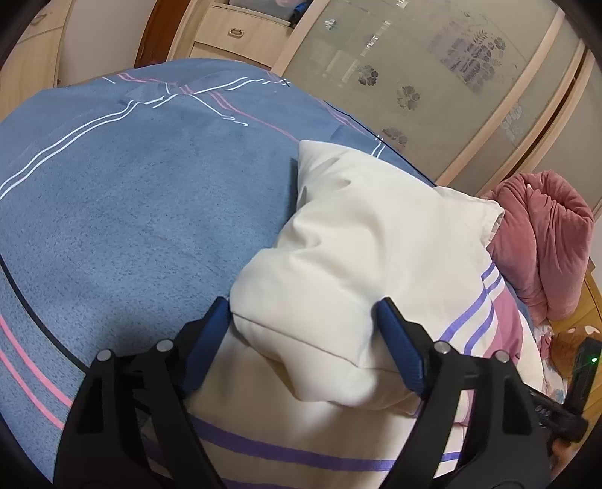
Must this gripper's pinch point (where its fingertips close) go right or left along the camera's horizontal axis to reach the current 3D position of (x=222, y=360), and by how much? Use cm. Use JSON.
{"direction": "left", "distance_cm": 3.8}

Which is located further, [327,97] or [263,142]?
[327,97]

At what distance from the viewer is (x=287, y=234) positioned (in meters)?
0.13

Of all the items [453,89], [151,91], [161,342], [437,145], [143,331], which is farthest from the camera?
[437,145]

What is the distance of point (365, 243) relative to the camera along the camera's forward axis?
11.8 centimetres

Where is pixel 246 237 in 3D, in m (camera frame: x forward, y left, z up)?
(0.164, 0.040, 0.003)

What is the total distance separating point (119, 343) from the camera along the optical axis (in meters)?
0.08

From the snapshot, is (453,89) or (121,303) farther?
(453,89)

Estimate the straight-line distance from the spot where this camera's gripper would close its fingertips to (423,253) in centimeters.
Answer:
8.7

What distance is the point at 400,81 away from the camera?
632 mm

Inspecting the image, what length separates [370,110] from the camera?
0.74 meters

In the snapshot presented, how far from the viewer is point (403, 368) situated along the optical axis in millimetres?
75

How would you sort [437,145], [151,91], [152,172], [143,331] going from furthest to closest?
1. [437,145]
2. [151,91]
3. [152,172]
4. [143,331]

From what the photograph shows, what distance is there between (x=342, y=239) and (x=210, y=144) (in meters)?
0.18

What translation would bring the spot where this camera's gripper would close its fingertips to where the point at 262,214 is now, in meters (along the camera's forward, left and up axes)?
(0.055, 0.032, 0.058)

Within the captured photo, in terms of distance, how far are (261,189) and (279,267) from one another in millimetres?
118

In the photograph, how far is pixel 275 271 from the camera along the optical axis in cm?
10.6

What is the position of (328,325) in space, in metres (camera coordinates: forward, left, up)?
(0.092, -0.011, -0.035)

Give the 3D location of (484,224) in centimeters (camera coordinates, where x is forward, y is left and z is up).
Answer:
(30.3, -31.3, 3.0)

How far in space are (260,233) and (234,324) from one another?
0.08 metres

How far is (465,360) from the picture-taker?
6.0 cm

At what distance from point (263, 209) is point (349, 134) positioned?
397 millimetres

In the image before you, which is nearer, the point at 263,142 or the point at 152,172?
the point at 152,172

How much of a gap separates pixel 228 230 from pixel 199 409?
0.391ft

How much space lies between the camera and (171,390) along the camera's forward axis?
0.162 ft

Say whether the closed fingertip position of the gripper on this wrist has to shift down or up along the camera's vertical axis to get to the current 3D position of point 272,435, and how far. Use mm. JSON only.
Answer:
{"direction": "down", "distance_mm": 53}

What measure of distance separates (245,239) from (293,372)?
10.2cm
